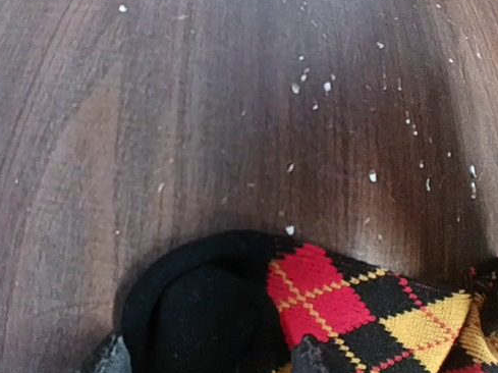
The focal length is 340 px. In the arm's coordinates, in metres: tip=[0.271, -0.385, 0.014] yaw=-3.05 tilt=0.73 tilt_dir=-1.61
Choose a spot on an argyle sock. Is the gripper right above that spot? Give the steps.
Argyle sock: at (217, 316)
Where the gripper would land: (209, 349)
Gap right in the image ≈ 0.003 m
Gap up in the image ≈ 0.010 m
Image right, in the arm's axes = (cos(yaw), sin(yaw)) = (cos(-3.05), sin(-3.05)) = (-0.996, -0.091)
Image up, in the arm's axes = (-sin(yaw), cos(yaw)) = (0.091, -0.996)
Move = gap right · image right + gap up · image up = 0.003 · (-0.996, -0.091) + 0.010 · (0.091, -0.996) = (-0.002, -0.010) m
New position = tip + move = (0.271, -0.385) + (-0.002, -0.010) = (0.269, -0.395) m
Length of the move = √((-0.002)² + (-0.010)²) = 0.010 m
Lined up (within 0.02 m)? 0.010 < 0.02, so yes
